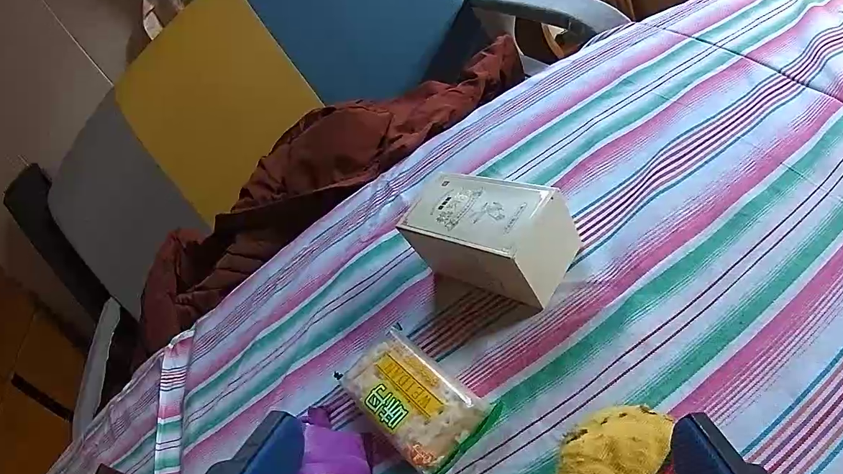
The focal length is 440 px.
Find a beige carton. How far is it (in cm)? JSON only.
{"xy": [506, 237], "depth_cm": 23.4}
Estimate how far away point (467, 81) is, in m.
0.54
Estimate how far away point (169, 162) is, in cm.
77.1
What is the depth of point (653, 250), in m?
0.24
